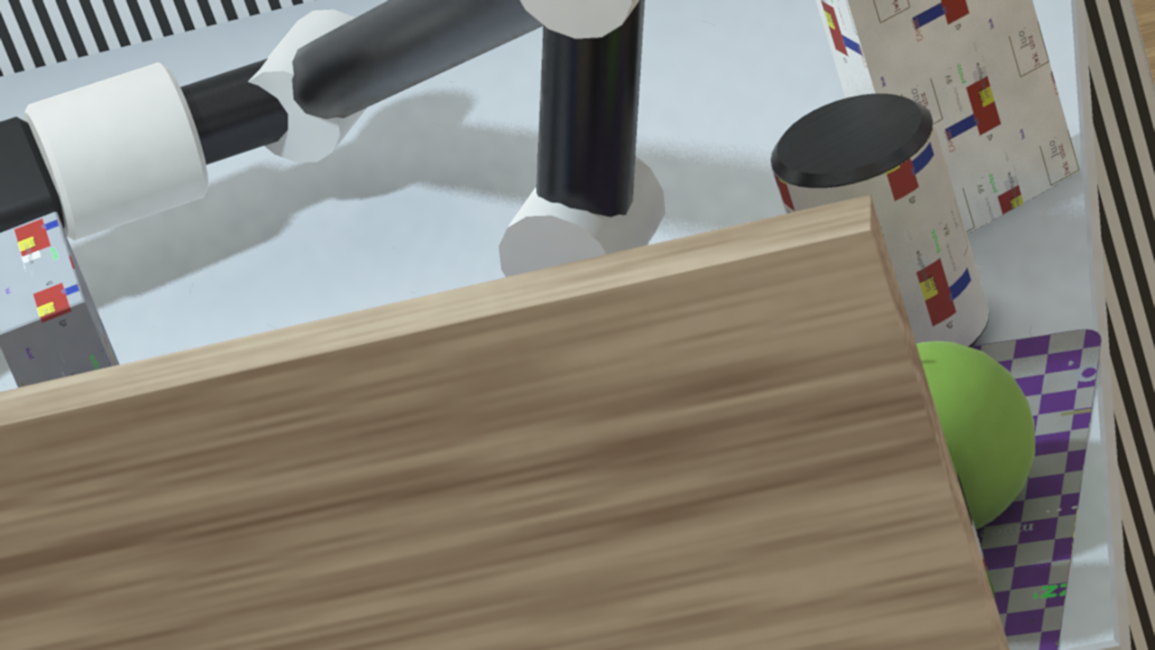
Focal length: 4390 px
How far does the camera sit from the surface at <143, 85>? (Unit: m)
2.20
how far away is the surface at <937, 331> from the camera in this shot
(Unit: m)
1.95
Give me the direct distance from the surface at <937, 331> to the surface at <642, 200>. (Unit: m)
0.14
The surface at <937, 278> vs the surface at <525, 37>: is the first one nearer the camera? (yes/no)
yes
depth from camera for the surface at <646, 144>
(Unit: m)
2.22
